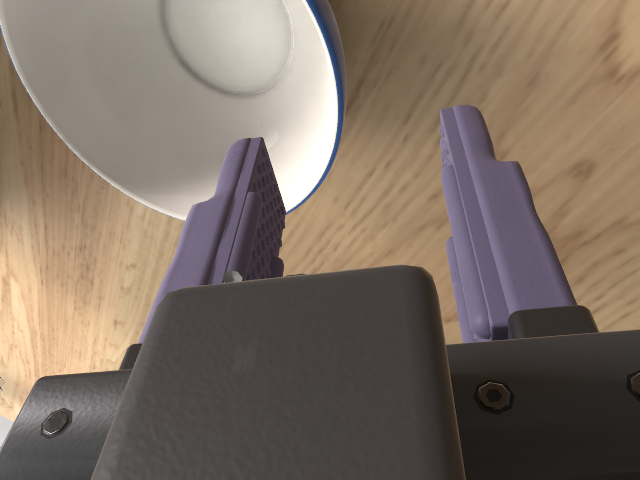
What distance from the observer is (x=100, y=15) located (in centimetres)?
24.9

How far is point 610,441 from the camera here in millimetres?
59

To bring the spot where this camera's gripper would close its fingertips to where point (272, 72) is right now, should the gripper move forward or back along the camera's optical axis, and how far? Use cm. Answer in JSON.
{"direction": "forward", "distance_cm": 10.8}

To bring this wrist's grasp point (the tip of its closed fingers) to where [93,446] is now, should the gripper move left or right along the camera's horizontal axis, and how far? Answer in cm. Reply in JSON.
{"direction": "left", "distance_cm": 4.2}

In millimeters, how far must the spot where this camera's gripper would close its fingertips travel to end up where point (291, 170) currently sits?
101

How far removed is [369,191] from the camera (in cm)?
30.6

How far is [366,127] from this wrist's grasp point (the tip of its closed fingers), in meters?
0.128

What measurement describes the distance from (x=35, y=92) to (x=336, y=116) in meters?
0.143

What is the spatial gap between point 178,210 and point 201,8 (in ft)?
0.319

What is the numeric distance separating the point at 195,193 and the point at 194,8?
8.9 centimetres

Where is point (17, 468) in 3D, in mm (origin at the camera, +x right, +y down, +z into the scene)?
(-41, 31, 73)

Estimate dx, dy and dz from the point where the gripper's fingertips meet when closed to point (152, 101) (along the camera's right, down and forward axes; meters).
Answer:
(-0.098, -0.050, 0.120)

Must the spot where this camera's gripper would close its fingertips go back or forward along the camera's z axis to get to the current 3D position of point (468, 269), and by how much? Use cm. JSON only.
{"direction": "back", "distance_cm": 5.8}

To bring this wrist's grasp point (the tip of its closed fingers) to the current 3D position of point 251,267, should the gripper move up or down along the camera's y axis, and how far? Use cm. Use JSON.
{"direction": "down", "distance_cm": 2.9}

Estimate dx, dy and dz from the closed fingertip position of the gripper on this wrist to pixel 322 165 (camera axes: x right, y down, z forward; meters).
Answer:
(-0.010, -0.008, 0.061)

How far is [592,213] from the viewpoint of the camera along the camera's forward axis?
0.271 meters

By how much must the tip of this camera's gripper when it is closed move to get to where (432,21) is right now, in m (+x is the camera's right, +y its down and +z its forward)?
(0.038, -0.073, 0.076)

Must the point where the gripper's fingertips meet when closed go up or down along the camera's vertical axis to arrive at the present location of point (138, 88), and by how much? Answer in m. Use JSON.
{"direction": "up", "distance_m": 0.055}

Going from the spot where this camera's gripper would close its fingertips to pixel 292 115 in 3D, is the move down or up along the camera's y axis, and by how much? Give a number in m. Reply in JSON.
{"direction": "up", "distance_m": 0.038}

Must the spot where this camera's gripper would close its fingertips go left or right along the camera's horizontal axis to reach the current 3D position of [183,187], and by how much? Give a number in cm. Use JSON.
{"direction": "left", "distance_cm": 8.1}
